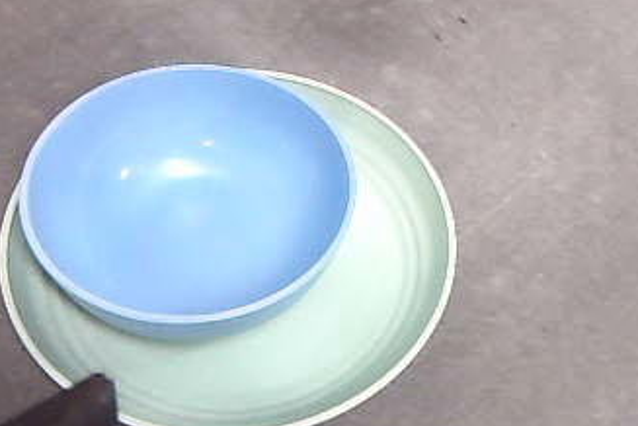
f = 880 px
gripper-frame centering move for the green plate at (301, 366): left: 2.6 inches; down: 5.7 inches
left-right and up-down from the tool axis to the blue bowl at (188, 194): left: 5.1 inches; down: 3.4 inches
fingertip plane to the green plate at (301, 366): 9.2 inches
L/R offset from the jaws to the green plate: left: 2.6 inches
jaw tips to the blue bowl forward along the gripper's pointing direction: 11.8 inches
